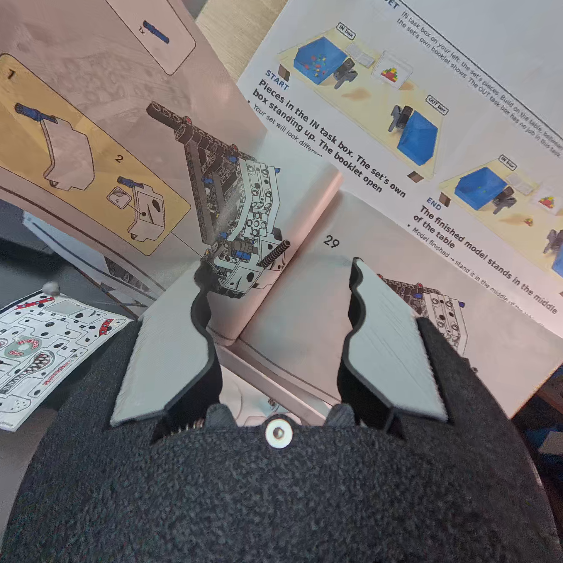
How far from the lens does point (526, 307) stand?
0.536ft

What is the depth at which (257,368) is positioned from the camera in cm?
15.6

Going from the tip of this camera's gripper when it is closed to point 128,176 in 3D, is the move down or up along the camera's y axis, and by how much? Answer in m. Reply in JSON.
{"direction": "up", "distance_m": 0.042}

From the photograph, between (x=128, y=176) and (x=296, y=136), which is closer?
(x=128, y=176)

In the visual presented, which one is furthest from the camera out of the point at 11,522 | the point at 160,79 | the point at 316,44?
the point at 316,44

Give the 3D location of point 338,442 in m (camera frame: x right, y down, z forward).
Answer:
(0.012, 0.034, 0.050)

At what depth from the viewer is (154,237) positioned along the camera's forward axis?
143mm

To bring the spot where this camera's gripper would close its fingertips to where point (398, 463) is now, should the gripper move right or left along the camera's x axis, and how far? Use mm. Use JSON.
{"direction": "right", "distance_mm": 23}

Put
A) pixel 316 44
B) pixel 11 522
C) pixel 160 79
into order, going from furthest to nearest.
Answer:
1. pixel 316 44
2. pixel 160 79
3. pixel 11 522

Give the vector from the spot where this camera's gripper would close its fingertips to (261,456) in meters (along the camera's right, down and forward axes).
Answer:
(-0.004, 0.050, -0.104)

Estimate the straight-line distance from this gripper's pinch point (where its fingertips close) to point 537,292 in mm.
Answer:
177

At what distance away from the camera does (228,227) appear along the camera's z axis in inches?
5.83

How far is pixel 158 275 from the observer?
0.148 meters

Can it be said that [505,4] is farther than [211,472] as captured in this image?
Yes

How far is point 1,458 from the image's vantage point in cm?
17.8

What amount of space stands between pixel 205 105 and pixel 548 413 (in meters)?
3.416

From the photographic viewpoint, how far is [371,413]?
0.067 meters

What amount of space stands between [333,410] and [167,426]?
0.042 m

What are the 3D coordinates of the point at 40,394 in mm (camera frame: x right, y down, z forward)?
(-193, 91, 189)

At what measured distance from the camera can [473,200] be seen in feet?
0.516

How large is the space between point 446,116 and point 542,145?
6.9cm

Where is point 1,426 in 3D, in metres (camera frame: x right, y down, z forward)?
(-0.201, 0.104, 0.169)

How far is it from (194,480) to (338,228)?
0.142m

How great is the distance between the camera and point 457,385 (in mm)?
66

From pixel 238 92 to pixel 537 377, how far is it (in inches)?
10.76

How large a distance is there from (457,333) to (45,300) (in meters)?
0.394
